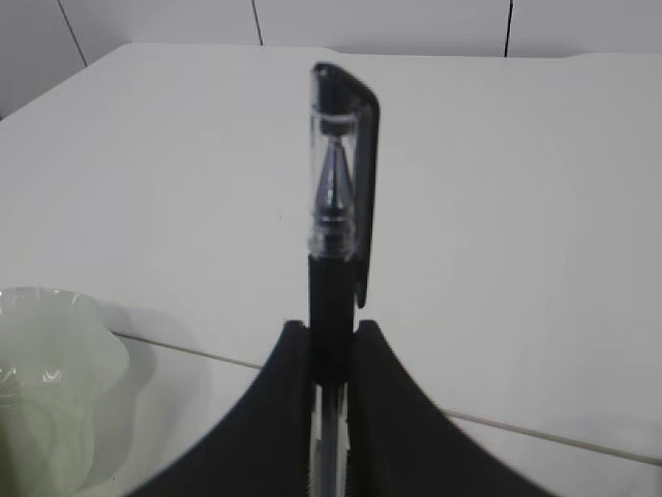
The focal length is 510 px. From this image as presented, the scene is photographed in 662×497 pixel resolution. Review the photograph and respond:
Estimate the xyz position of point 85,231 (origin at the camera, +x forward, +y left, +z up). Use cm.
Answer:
(52.9, 25.6, -0.3)

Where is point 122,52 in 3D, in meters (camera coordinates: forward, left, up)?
(0.955, 0.393, 0.330)

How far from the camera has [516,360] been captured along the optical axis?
13.81 inches

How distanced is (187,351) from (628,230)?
0.38 m

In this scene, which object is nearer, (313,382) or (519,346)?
(313,382)

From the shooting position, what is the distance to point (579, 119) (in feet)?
1.89

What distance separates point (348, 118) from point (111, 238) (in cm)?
48.2

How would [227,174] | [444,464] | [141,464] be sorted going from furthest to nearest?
[227,174], [141,464], [444,464]

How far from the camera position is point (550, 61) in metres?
0.70

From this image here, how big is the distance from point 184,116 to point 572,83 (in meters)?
0.52

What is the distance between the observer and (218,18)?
2.924 feet

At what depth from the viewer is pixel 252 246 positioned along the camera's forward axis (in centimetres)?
47.9

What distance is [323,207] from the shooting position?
97 mm

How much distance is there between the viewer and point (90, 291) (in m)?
0.46

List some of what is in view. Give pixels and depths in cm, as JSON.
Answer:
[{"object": "capped pen", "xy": [336, 217], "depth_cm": 9.7}]

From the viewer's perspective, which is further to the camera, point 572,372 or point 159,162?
point 159,162

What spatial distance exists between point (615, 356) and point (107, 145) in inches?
24.43

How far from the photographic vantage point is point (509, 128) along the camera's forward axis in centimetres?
58.2
